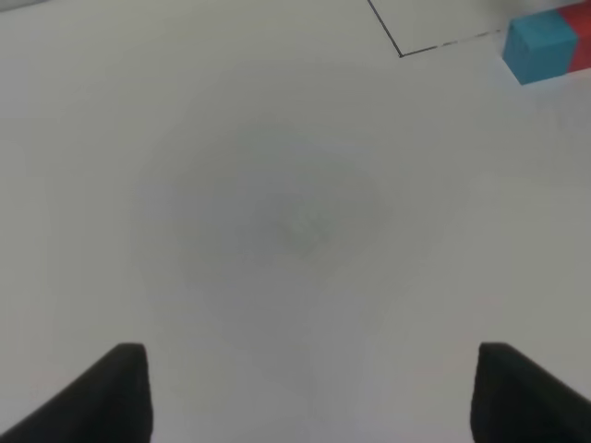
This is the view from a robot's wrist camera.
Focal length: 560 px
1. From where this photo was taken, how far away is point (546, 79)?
About 44.6 centimeters.
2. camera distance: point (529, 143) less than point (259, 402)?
No.
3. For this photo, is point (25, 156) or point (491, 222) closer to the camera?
Point (491, 222).
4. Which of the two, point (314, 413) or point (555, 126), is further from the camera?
Point (555, 126).
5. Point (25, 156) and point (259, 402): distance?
About 27.6 centimeters.
